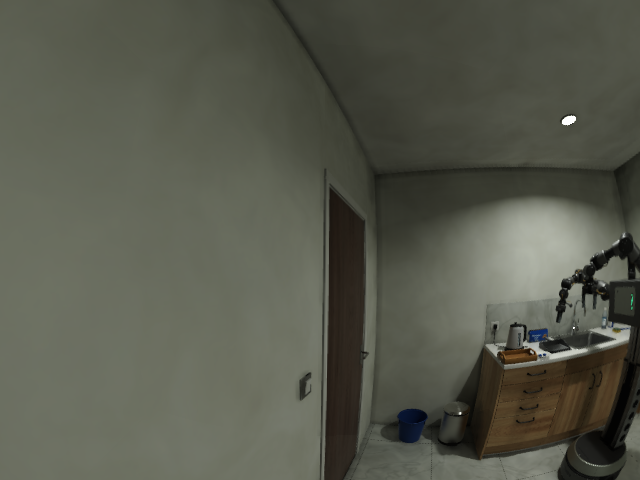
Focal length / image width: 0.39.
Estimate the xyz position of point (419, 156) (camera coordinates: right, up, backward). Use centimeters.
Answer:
(87.2, 73.2, -198.3)

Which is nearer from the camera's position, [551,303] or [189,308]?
[189,308]

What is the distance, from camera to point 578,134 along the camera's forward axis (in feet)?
3.56

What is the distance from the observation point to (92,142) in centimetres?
22.7

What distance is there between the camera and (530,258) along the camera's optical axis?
1.74 metres

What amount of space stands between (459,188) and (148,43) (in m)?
2.47

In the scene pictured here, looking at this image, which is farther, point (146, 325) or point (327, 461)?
point (327, 461)

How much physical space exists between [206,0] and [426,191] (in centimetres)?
227.8

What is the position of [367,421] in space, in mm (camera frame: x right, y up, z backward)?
(463, -1767, -1950)

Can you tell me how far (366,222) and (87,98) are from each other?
1807 millimetres

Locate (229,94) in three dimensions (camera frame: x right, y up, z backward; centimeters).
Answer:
(-21.8, 35.1, -50.3)

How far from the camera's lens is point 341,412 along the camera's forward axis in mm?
1217

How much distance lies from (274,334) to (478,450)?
2.15 meters

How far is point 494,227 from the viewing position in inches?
75.85

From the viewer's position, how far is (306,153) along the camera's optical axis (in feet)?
3.00

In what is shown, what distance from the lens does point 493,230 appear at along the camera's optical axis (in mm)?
1928

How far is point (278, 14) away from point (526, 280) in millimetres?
2650

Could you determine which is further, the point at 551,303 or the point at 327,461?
the point at 551,303

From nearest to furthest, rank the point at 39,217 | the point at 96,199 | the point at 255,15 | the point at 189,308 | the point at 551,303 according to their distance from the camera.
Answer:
the point at 39,217 < the point at 96,199 < the point at 189,308 < the point at 255,15 < the point at 551,303

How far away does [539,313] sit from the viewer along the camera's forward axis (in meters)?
1.62

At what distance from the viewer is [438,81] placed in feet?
3.51

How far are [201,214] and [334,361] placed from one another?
0.99 metres

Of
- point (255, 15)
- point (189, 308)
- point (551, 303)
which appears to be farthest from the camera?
point (551, 303)
